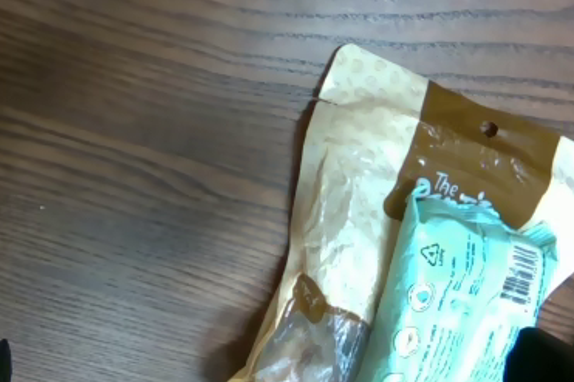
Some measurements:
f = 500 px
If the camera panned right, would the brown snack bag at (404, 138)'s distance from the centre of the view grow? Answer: No
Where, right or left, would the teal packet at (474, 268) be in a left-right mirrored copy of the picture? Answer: Left
